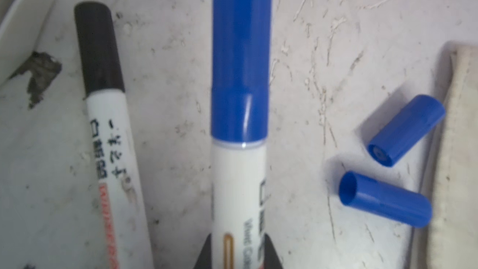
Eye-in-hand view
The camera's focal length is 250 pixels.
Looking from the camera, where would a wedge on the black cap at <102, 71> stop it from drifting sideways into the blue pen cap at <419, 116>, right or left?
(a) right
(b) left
a
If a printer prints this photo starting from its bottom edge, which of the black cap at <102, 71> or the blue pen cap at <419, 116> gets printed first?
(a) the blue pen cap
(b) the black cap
a
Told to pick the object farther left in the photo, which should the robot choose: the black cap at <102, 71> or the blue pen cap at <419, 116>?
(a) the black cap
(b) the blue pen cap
a
